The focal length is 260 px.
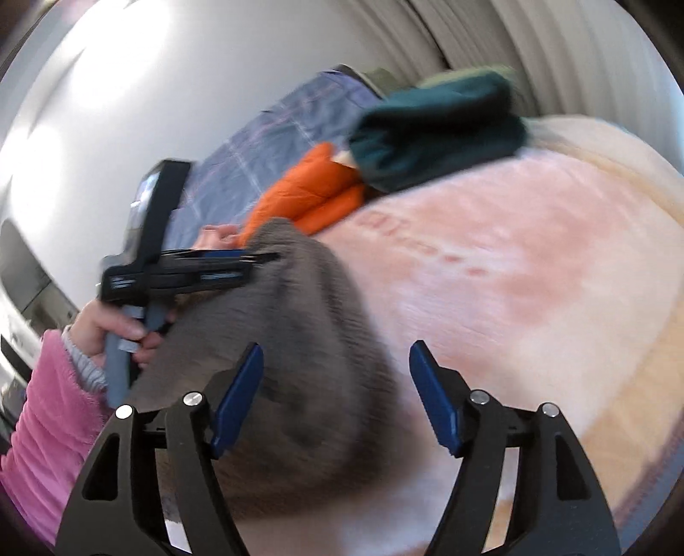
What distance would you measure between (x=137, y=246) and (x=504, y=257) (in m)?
0.274

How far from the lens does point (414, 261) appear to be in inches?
8.75

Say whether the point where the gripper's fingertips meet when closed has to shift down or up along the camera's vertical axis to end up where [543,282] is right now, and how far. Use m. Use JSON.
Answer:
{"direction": "up", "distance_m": 0.034}

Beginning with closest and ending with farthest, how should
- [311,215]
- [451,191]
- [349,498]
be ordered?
[349,498]
[451,191]
[311,215]

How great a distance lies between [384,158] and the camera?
0.324m

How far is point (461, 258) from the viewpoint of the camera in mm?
188

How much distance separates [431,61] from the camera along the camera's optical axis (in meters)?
0.844

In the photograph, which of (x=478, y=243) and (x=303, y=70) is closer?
(x=478, y=243)

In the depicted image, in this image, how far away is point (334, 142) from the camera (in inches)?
41.89

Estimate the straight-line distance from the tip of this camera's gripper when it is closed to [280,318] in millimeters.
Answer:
61

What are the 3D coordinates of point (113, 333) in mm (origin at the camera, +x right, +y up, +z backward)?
(-194, -47, -165)

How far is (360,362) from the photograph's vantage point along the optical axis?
0.163 m

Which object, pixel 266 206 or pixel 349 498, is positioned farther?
pixel 266 206

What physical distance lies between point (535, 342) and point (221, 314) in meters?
0.205

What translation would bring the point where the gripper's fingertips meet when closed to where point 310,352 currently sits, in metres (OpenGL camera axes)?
(-0.017, -0.008, -0.027)

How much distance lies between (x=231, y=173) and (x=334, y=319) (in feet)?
3.899

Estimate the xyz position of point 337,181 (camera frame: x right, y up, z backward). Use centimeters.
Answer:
(0.3, 15.6, -40.1)

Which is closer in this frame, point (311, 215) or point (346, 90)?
point (311, 215)

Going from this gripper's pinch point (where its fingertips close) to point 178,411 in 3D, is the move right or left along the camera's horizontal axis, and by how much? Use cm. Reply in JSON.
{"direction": "left", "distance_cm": 4.9}

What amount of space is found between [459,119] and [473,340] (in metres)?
0.268

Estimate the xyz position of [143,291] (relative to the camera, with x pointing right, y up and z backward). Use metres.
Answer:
(-0.148, -0.009, -0.165)

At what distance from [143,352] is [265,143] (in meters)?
1.172

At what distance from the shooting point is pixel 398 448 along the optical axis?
13.6cm

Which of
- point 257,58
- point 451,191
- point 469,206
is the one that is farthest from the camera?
point 257,58

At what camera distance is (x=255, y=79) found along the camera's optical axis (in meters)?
1.087

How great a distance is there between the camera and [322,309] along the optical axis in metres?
0.188

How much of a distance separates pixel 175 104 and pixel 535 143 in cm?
162.7
